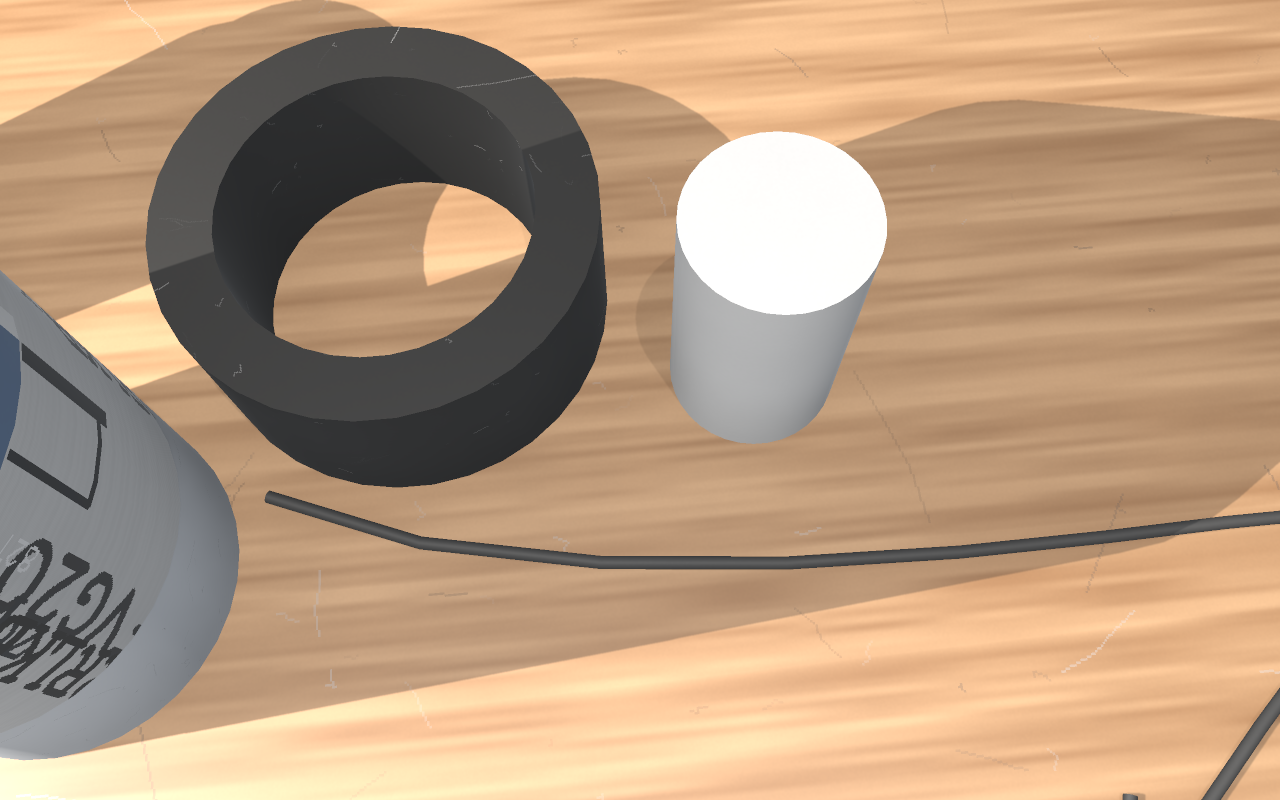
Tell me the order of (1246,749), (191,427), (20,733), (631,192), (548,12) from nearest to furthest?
(20,733) < (1246,749) < (191,427) < (631,192) < (548,12)

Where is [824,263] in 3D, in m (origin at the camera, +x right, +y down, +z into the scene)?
(0.037, -0.028, 0.236)

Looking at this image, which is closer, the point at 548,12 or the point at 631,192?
the point at 631,192

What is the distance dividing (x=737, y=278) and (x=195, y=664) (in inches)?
6.29

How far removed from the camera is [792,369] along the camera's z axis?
10.17 inches

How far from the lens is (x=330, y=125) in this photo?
0.983 feet

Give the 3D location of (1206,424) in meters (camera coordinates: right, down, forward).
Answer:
(0.148, 0.006, 0.304)

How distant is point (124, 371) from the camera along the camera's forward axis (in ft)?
1.02

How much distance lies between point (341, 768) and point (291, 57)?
0.17 m

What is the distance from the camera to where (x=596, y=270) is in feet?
0.92

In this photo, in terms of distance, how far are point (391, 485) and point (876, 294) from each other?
0.14 meters

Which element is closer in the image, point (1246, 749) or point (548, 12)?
point (1246, 749)

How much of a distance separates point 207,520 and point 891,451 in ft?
0.56

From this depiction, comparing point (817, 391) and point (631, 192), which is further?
point (631, 192)

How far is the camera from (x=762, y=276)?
0.23 m

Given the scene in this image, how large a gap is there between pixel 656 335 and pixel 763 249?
81mm

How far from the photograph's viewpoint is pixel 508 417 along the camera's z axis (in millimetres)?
280

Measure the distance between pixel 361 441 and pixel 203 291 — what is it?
1.96 inches

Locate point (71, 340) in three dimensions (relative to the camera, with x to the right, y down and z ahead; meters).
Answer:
(-0.111, -0.012, 0.227)

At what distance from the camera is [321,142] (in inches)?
11.95

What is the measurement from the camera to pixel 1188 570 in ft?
0.95

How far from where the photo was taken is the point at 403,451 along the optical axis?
274 millimetres

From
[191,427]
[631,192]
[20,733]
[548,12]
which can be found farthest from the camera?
[548,12]
